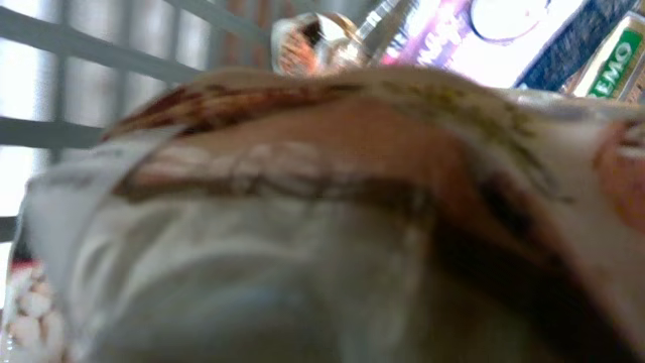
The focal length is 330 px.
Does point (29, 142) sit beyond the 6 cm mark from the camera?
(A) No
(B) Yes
(B) Yes

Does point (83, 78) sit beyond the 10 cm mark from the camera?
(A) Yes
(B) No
(A) Yes

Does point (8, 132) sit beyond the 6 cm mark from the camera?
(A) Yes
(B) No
(A) Yes

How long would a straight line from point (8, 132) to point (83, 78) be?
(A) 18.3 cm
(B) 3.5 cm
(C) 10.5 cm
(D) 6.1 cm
(B) 3.5 cm

